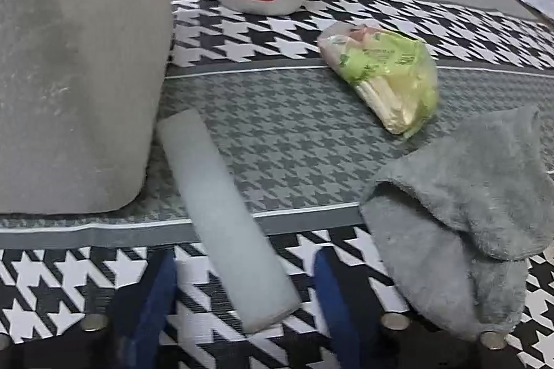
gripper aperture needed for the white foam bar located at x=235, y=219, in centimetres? Approximately 2.2 cm.
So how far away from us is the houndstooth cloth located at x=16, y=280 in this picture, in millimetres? I'd say 123 mm.
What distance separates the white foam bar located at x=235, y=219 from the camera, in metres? 0.134 m, roughly.
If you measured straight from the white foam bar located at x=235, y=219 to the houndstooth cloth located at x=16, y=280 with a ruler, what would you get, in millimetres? About 102 mm.
